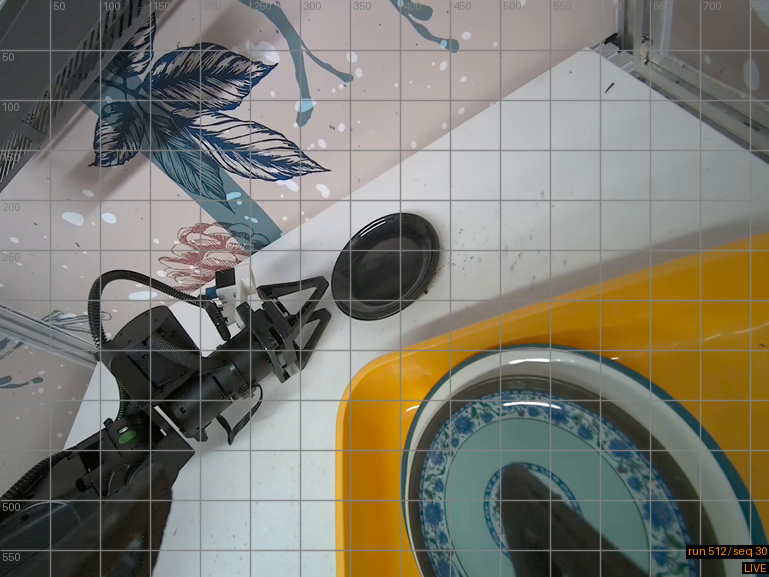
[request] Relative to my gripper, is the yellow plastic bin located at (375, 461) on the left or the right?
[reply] Right.
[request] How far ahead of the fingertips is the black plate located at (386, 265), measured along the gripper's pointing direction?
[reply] Around 0.340 metres.
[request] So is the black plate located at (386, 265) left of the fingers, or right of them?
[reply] Right.
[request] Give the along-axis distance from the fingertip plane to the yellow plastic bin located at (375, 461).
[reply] Around 0.139 metres.
